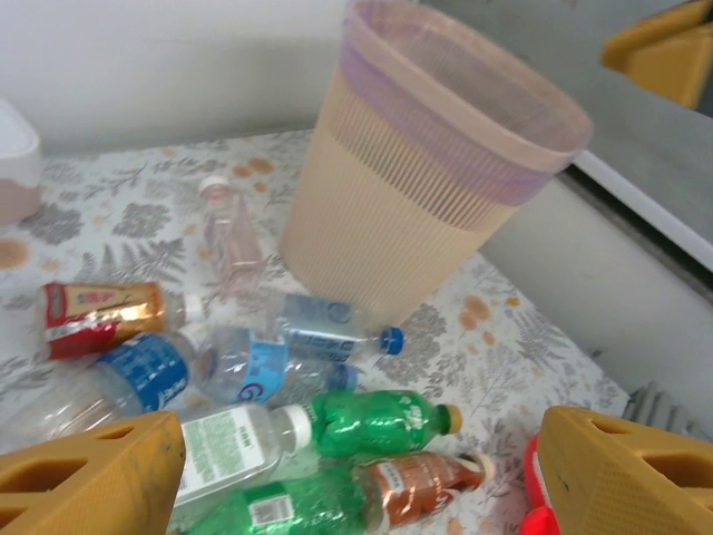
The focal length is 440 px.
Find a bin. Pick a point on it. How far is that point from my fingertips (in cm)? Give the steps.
Where the fingertips would meet: pixel (360, 431), depth ≈ 9.3 cm
Bin: pixel (423, 212), depth ≈ 40.6 cm
Forward = object depth − fingertip depth = 40.6 − 9.3 = 31.3 cm
Right of the fingertips ≈ 6.5 cm
Down from the fingertips ≈ -8.6 cm
Straight-line distance = √(forward² + right² + down²) = √(31.3² + 6.5² + (-8.6)²) = 33.1 cm
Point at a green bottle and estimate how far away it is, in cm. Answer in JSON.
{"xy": [379, 421], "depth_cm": 40.6}
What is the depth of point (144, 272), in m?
0.475
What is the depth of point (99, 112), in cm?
57.8
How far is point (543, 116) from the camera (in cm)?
51.4
